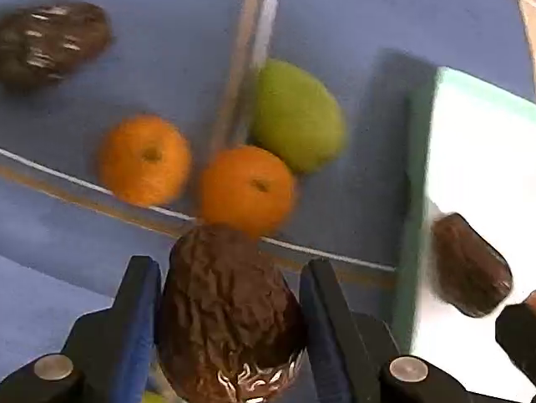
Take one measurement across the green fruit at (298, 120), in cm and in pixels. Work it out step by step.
True size ≈ 4.4 cm
Edge pixels: (256, 89), (340, 150)
Size in pixels = sqrt((340 - 256)^2 + (150 - 89)^2) = 104 px
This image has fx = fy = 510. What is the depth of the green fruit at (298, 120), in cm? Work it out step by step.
Distance = focal length * true size / size in pixels = 510 * 4.4 / 104 = 21.6 cm
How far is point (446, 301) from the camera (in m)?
0.229
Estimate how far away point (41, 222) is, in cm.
19.5
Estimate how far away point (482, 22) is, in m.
0.305
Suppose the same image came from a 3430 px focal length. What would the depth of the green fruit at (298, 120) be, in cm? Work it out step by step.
Distance = focal length * true size / size in pixels = 3430 * 4.4 / 104 = 145.1 cm
